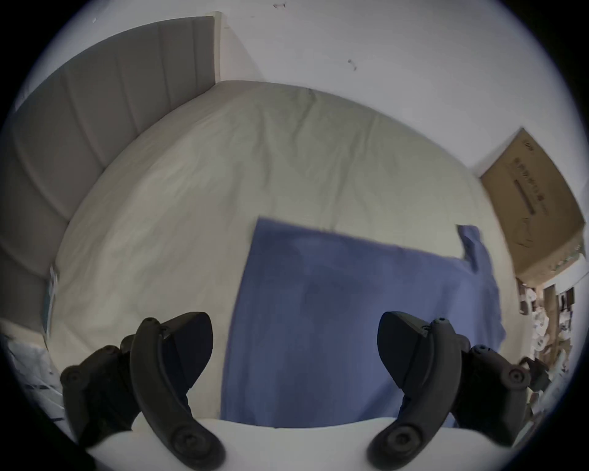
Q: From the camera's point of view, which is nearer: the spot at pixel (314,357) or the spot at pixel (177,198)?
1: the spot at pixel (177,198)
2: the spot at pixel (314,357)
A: 2
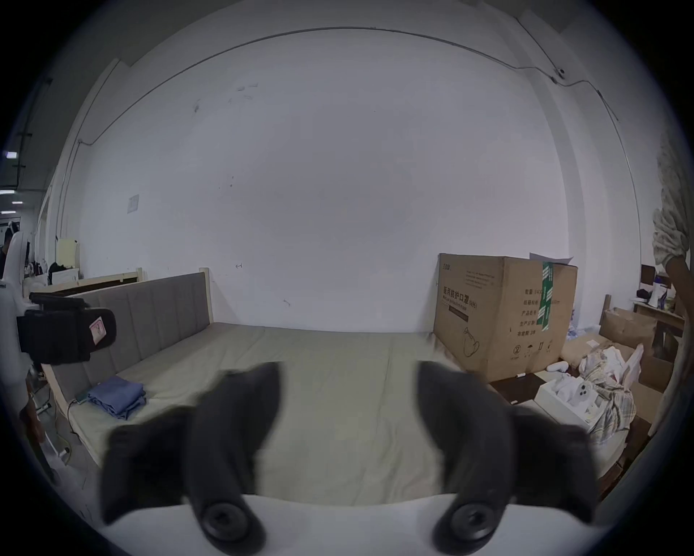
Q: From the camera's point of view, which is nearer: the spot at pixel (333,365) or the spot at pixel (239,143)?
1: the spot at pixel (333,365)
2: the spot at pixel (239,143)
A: 1
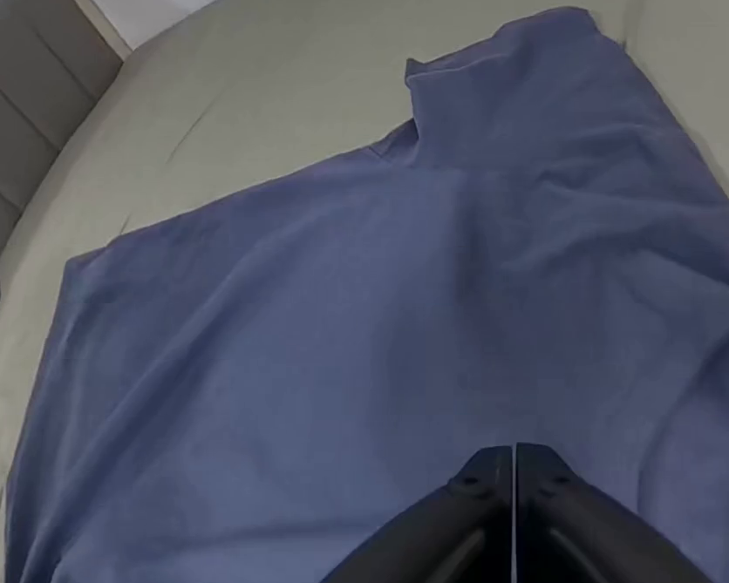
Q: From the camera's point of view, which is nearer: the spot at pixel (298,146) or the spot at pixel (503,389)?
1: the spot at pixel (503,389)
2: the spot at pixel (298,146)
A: 1
